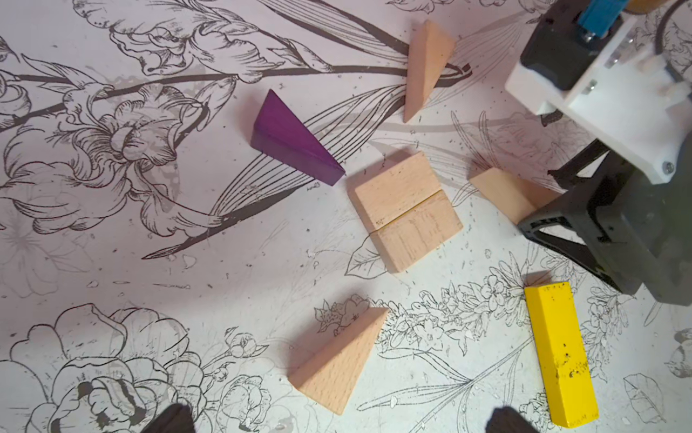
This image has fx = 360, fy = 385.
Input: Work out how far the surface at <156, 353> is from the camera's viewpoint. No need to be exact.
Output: 19 centimetres
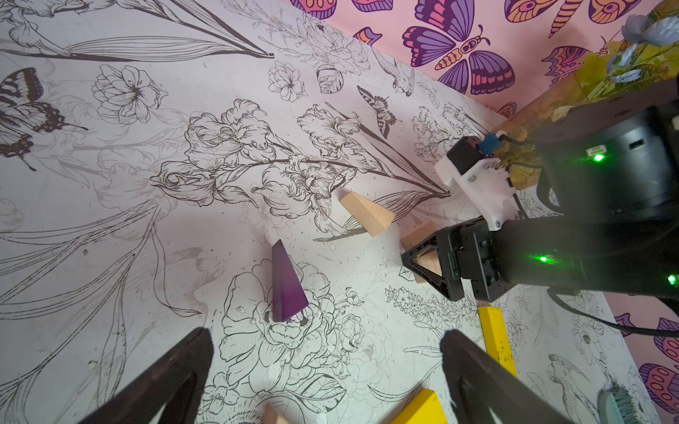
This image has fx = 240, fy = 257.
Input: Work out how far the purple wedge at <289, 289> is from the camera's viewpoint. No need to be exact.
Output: 20 centimetres
